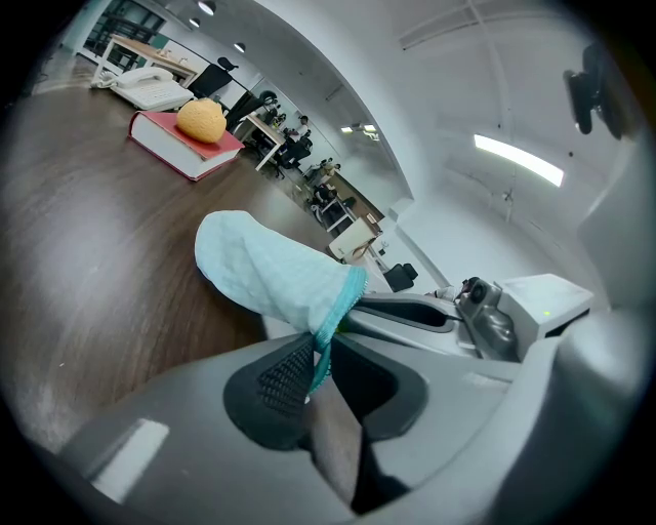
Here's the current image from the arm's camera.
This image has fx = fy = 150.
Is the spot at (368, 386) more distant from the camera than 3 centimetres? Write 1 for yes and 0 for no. 1
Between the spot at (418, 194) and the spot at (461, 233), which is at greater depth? The spot at (418, 194)
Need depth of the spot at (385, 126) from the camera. 205 centimetres
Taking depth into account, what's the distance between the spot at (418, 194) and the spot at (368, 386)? 393 centimetres
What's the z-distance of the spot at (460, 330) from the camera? 9 centimetres
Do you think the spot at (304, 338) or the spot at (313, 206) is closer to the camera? The spot at (304, 338)
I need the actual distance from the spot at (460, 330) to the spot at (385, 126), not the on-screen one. 320 centimetres
